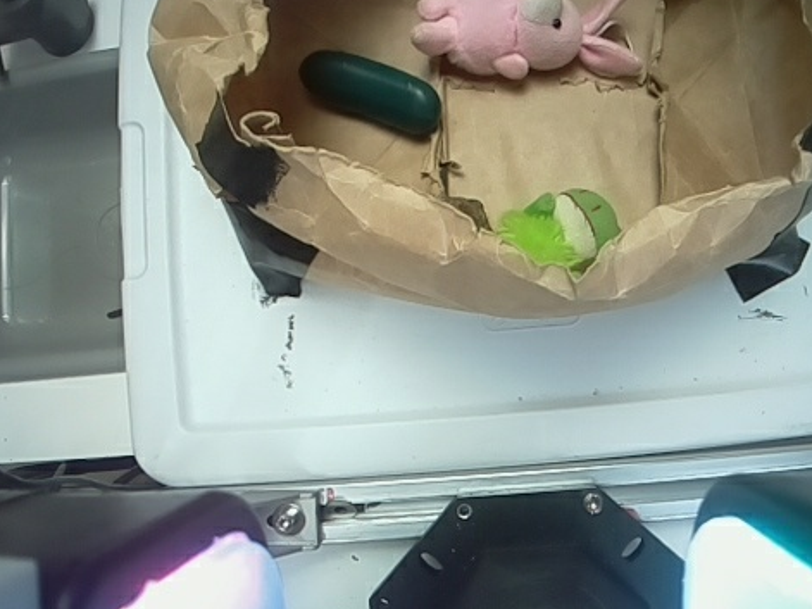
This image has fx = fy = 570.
The breadth of the glossy dark green plastic pickle is about 2.8 cm.
The distance between the lens and the glossy dark green plastic pickle is 26.8 cm.
